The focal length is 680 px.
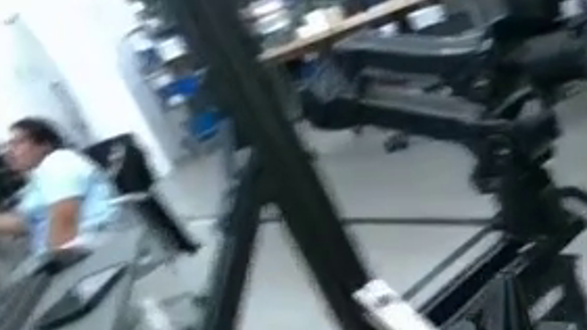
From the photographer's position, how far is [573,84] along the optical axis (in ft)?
1.837

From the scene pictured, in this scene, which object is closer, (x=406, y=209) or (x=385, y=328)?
(x=385, y=328)

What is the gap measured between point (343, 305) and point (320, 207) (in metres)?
0.078

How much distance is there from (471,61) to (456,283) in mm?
212

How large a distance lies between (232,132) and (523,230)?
0.325m

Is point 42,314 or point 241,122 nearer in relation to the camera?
point 241,122

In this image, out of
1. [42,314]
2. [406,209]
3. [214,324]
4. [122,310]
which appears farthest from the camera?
[406,209]

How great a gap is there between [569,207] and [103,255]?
32.95 inches

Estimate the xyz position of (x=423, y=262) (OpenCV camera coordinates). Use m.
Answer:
(0.562, 0.420, 2.882)

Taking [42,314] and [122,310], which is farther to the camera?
[42,314]

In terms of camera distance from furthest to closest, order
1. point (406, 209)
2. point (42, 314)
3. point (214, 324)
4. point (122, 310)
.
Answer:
point (406, 209)
point (42, 314)
point (122, 310)
point (214, 324)

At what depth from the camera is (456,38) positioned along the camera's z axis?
0.627 meters

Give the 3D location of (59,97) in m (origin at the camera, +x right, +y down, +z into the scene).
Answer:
(-1.689, -0.487, 5.559)

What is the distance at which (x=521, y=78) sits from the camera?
1.937 feet

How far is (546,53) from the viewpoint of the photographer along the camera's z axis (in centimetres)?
54.8

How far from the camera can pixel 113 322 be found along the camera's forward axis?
874 mm

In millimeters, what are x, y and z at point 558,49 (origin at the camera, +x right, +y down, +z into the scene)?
(216, -97, 534)

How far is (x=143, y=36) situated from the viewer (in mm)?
5680

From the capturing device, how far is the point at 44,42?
5.504 meters

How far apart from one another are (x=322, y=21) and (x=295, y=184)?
4070mm

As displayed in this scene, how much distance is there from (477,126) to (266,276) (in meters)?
2.992

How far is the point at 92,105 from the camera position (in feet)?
18.470

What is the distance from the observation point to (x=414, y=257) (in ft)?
9.716
